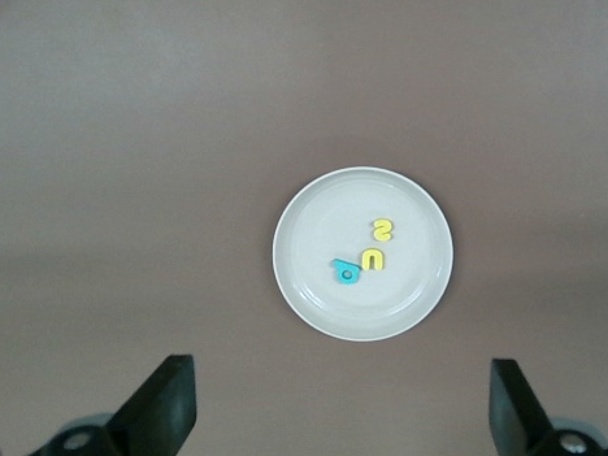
Input: Tell me how far the end effector's fingertips are from the plate at (x=364, y=237). (Unit: centimeters) Answer in a sentence.
Output: The gap is 40.5 centimetres.
